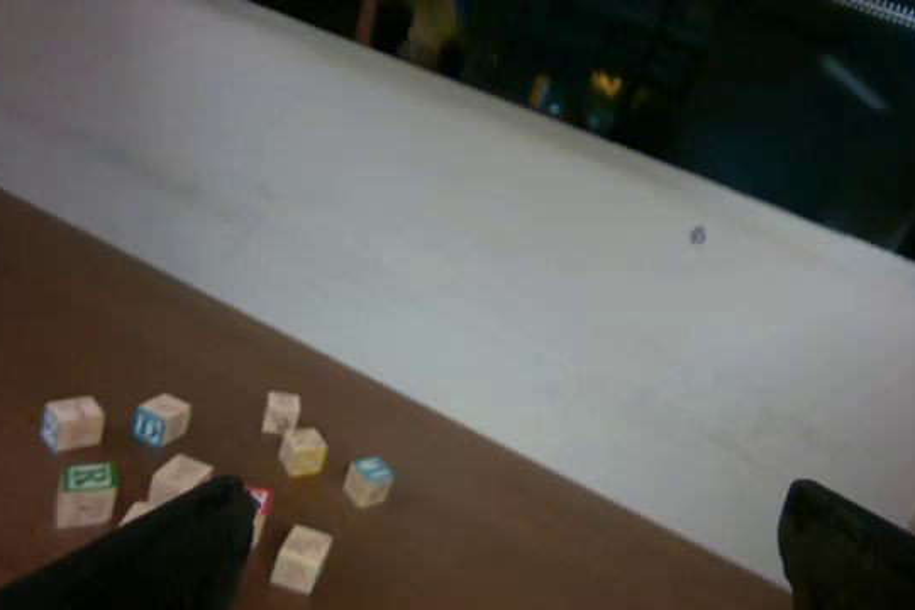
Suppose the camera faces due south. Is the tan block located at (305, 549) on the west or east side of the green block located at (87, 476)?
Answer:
west
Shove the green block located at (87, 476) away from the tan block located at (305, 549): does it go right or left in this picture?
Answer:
left
